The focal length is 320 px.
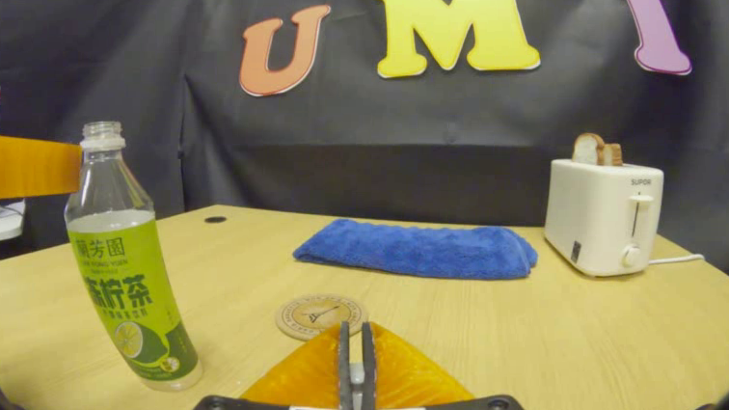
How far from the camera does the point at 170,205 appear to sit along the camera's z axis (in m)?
1.003

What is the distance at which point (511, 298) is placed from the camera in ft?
1.071

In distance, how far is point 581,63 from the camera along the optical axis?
17.95 inches

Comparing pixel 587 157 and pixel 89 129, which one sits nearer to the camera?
pixel 89 129

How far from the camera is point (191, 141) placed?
100.0 centimetres

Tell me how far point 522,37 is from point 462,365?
65.6 cm

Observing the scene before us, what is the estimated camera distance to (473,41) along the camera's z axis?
56.6 cm

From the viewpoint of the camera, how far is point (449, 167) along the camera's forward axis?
2.178 ft

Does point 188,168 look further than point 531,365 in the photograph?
Yes

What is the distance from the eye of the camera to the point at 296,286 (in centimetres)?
38.7

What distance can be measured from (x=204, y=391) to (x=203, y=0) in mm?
1392

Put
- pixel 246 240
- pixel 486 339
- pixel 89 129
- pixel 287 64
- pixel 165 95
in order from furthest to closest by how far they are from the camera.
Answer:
pixel 165 95, pixel 287 64, pixel 246 240, pixel 486 339, pixel 89 129

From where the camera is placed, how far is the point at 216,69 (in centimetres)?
90.5

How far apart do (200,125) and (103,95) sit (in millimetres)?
390

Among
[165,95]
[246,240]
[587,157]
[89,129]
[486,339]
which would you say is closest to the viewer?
[89,129]

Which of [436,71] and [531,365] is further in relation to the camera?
[436,71]

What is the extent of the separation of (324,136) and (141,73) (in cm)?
73.8

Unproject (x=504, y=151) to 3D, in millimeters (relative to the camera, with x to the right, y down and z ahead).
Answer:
(285, -123, 594)

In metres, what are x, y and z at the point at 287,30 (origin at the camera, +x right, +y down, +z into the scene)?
(-0.215, -0.580, 0.782)

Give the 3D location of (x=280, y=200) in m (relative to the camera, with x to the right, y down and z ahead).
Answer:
(-0.246, -0.018, 0.912)

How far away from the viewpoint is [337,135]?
768 mm

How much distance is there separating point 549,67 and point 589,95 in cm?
10.3

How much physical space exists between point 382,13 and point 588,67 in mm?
493
